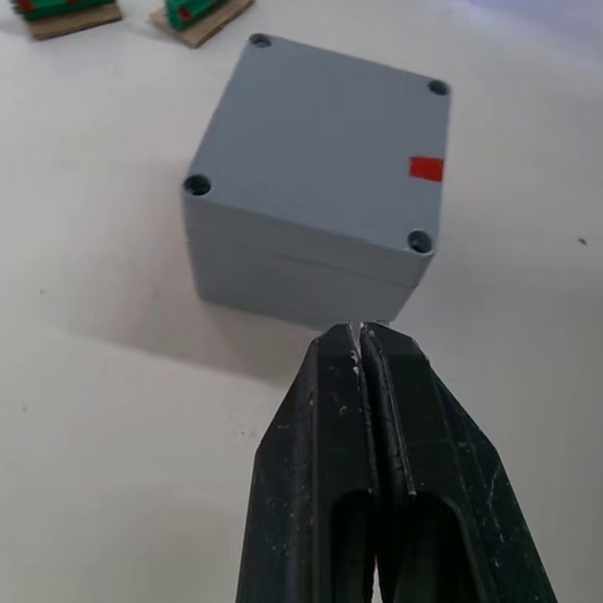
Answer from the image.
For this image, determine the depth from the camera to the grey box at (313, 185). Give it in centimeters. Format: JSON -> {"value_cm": 13.8}
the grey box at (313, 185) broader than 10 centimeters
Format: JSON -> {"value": false}
